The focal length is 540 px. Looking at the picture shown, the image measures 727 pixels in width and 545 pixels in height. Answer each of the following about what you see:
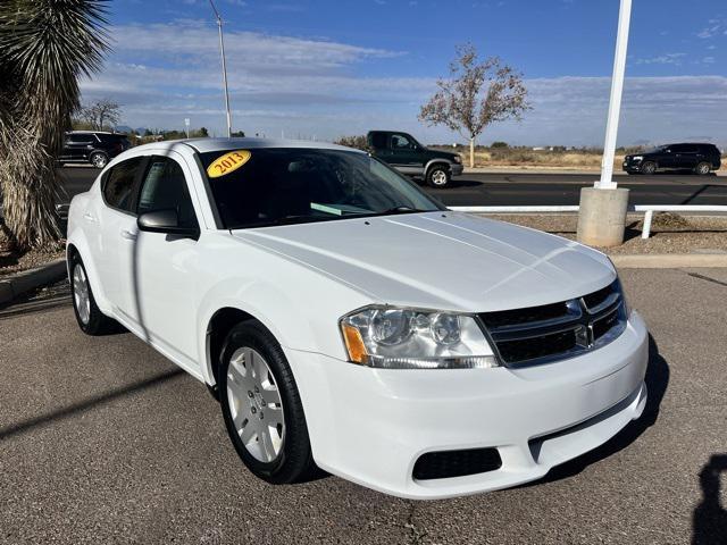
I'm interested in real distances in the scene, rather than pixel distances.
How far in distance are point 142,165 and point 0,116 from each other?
4.69 meters

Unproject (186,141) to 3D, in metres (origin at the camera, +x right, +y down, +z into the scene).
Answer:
(-1.21, -0.90, 3.72)

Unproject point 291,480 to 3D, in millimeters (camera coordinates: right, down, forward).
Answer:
(-333, 963, 2510)

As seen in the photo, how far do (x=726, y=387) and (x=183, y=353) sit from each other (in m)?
3.61

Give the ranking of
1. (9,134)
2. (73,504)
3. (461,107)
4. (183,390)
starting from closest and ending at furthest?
1. (73,504)
2. (183,390)
3. (9,134)
4. (461,107)

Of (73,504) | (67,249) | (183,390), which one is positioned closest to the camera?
(73,504)

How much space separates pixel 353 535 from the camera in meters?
2.32

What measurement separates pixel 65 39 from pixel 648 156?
104ft

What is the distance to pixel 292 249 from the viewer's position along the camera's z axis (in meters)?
2.62

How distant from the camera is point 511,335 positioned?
217cm

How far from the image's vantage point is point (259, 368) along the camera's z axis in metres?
2.54

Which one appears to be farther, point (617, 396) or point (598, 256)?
point (598, 256)

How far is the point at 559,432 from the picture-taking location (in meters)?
2.29

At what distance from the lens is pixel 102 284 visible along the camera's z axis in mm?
4105

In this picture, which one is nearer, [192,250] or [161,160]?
[192,250]

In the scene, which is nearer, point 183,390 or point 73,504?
point 73,504

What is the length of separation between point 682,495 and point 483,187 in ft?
60.8

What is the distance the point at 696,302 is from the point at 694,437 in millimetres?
3129

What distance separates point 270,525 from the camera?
237 centimetres

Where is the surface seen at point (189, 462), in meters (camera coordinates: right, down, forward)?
(-0.91, 0.99, 2.84)

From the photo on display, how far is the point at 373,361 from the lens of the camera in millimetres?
2074

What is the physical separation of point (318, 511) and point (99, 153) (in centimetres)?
2715

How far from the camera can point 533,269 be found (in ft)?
8.32
